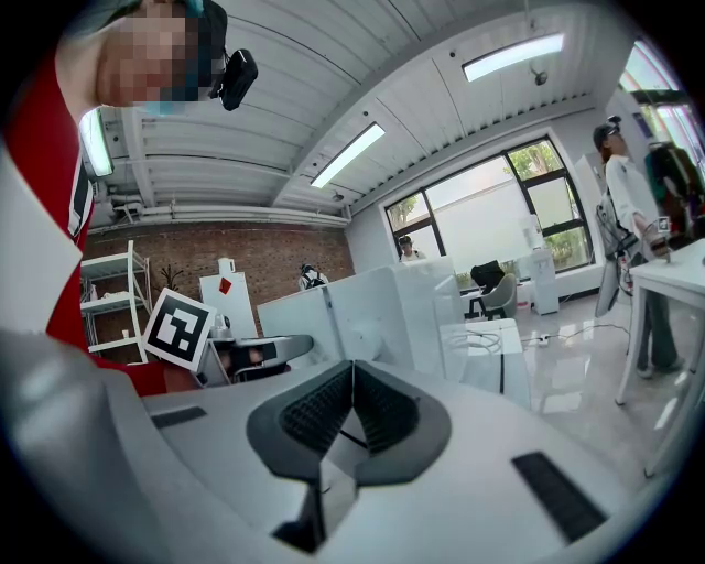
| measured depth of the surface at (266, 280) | 2.55 m. |
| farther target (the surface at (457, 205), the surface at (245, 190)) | The surface at (457, 205). |
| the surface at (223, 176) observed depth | 1.70 m. |
